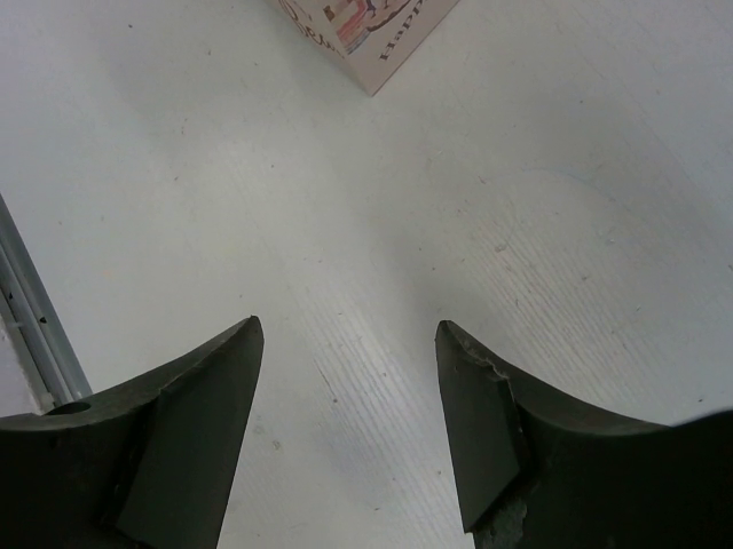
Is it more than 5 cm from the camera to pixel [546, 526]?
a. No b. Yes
b
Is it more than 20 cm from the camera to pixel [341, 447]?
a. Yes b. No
a
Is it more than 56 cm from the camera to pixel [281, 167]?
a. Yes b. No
b
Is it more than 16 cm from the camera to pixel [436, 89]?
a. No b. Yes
b
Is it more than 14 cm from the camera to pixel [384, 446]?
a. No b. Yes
b
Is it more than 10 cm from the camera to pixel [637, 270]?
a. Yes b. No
a
